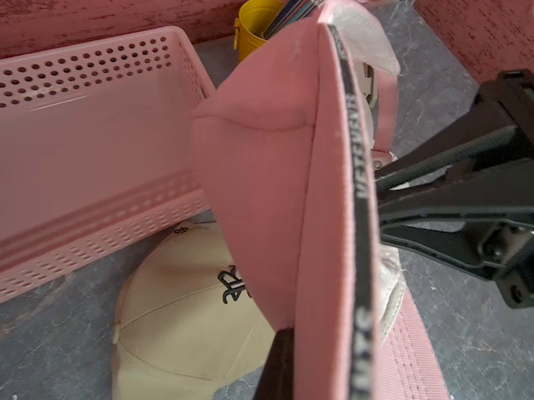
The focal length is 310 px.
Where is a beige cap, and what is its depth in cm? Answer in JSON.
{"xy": [194, 334], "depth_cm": 29.7}
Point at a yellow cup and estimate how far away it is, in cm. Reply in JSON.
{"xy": [258, 11], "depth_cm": 49.6}
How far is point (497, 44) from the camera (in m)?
0.680
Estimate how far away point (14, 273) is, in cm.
29.8
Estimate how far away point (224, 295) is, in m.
0.326
